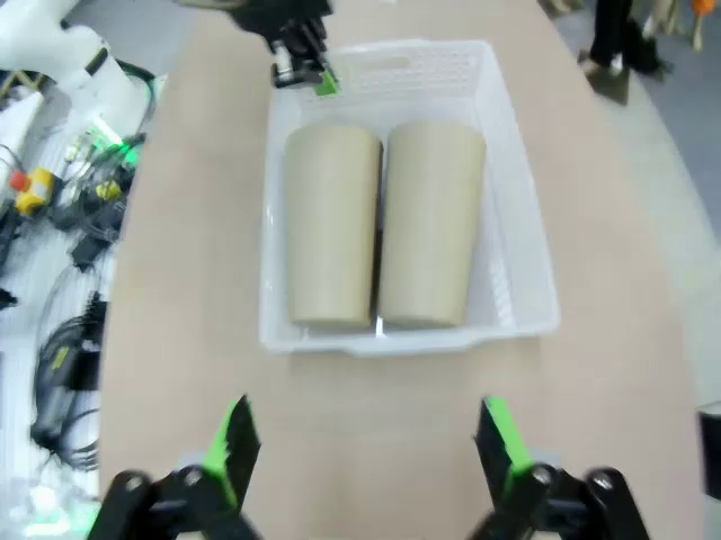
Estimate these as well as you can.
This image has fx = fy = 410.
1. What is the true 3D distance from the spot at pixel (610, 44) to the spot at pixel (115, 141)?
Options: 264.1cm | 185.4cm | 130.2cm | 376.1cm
185.4cm
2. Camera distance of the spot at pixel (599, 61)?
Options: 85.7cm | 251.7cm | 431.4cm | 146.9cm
146.9cm
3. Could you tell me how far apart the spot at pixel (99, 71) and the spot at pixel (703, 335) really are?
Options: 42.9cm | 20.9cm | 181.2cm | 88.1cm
181.2cm
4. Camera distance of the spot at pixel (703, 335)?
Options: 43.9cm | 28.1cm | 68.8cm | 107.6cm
107.6cm
